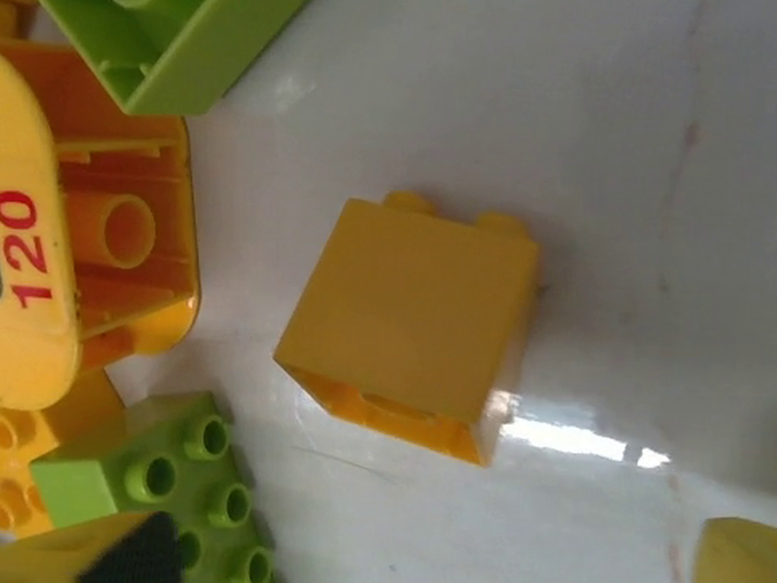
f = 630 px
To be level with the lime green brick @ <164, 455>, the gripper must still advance 2.7 centimeters.
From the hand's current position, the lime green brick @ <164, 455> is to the left.
